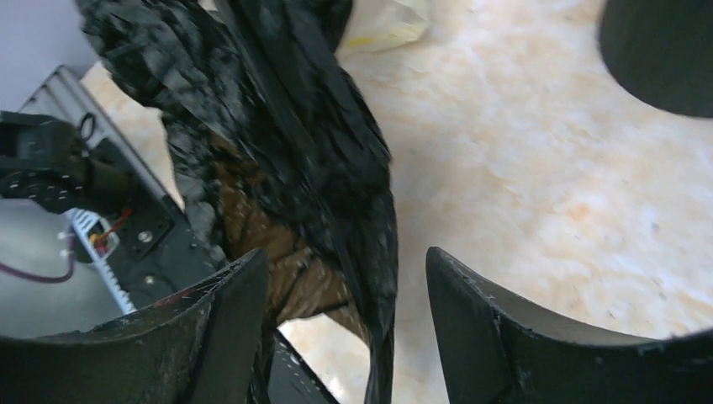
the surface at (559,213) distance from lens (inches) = 12.8
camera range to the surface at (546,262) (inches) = 12.6
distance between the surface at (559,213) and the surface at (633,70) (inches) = 5.4
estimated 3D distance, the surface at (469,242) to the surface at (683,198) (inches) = 7.0
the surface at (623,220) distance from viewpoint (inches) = 12.2
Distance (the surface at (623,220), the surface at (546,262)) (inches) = 2.9
